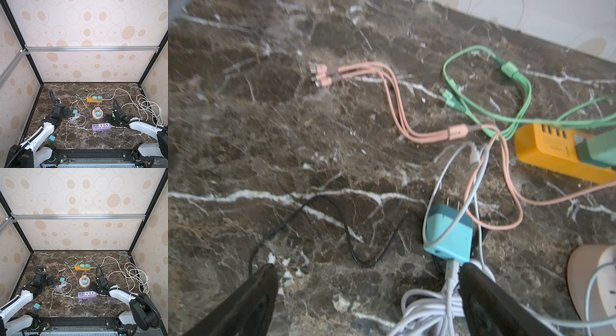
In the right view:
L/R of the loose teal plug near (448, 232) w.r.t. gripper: right
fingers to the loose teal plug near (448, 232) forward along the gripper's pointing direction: 7.5 cm
